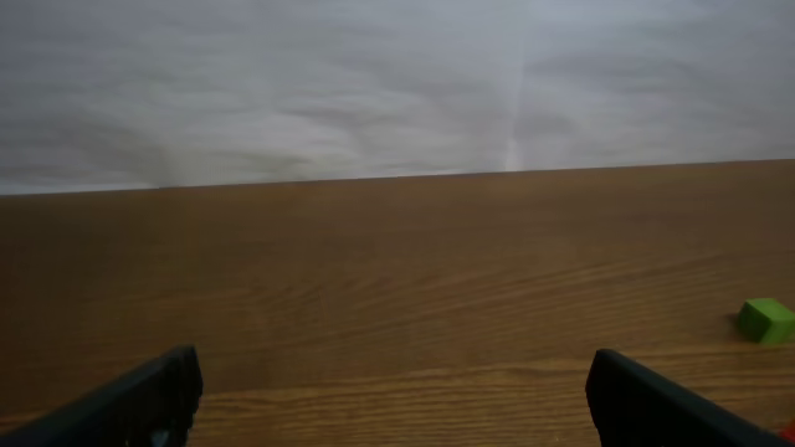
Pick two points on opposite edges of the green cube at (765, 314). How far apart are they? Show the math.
True size ≈ 3.9 cm
Edges: (765, 298), (765, 344)
Size in the image = 344 - 298 = 46 px
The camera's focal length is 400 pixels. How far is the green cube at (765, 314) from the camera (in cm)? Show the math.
Distance = focal length * true size / size in the image = 400 * 3.9 / 46 = 33.9 cm
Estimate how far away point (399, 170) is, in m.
0.65
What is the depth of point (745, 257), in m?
0.44
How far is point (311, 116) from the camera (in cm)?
59.2
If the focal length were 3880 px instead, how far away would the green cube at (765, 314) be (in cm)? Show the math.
Distance = focal length * true size / size in the image = 3880 * 3.9 / 46 = 329.0 cm
